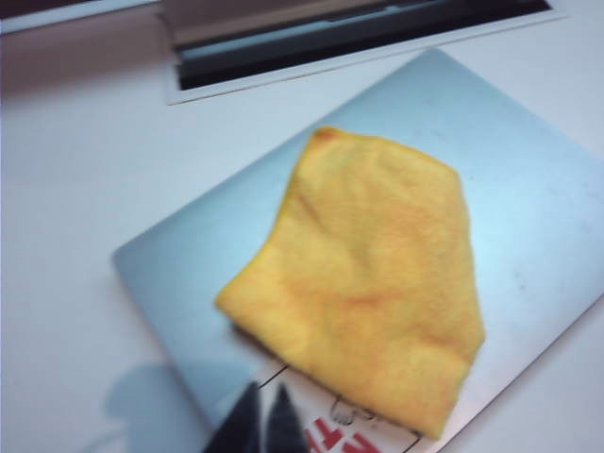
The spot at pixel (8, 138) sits 15.2 in from the camera.
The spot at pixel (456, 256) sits 9.7 in from the camera.
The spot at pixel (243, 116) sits 15.0 in from the camera.
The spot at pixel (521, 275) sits 10.8 in from the camera.
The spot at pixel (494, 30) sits 16.1 in from the camera.
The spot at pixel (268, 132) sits 14.6 in from the camera.
